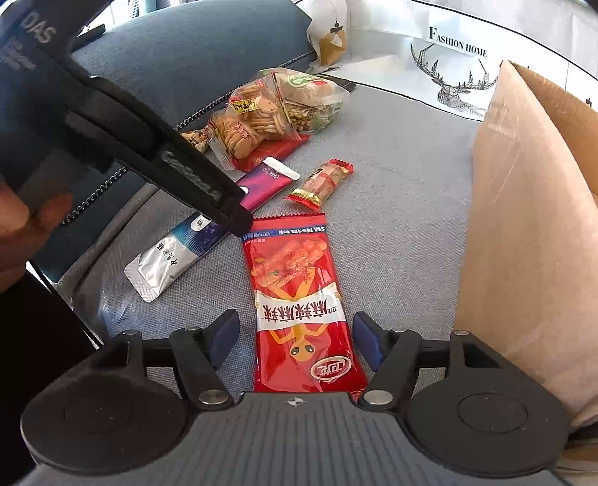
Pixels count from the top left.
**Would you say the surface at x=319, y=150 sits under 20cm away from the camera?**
No

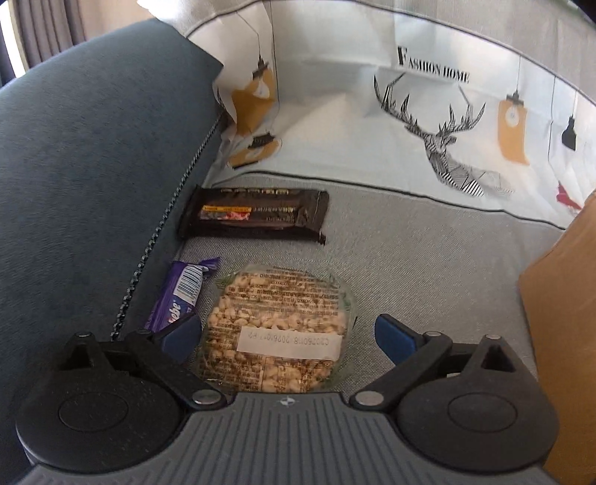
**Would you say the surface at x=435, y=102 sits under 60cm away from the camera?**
Yes

